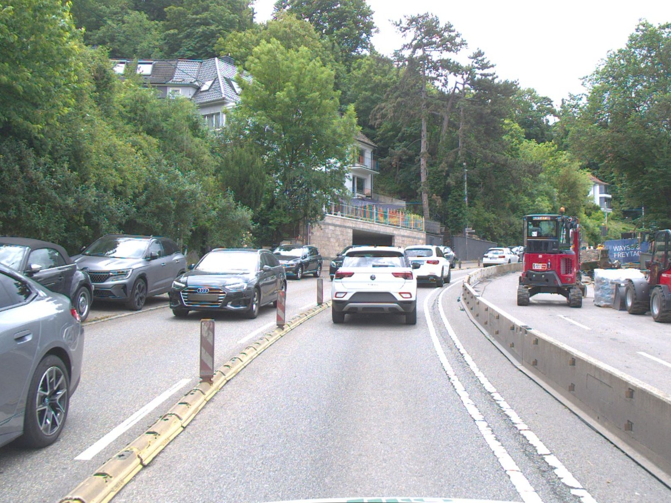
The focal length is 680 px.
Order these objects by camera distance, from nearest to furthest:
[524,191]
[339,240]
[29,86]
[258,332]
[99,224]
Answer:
[258,332] < [29,86] < [99,224] < [339,240] < [524,191]

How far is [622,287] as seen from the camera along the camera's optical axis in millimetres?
17743

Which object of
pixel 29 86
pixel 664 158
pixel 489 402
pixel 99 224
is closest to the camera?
pixel 489 402

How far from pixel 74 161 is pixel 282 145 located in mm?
20512

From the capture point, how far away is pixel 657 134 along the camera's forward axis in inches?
1555

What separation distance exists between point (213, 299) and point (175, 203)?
9.78 m

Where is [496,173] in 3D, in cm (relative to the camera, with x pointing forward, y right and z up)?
(7304, 1751, 813)

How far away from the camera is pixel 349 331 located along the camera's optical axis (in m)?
12.7

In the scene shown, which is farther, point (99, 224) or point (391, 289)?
point (99, 224)

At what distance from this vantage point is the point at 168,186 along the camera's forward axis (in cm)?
2345

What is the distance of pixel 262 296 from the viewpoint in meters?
15.2

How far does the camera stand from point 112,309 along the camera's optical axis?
15559mm

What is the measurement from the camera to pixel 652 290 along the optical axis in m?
15.8

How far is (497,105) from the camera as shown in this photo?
208 ft

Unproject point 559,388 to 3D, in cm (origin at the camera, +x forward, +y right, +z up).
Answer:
(743, 249, -145)

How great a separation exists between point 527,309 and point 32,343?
14.4m

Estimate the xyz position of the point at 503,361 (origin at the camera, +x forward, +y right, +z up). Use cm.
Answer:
(943, 236, -147)

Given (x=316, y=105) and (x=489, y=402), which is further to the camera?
(x=316, y=105)

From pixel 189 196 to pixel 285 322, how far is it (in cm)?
1158

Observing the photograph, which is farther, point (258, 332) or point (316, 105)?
point (316, 105)

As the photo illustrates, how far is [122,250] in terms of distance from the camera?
17.4 meters

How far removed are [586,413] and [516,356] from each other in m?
3.37

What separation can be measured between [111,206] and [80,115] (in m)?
2.70
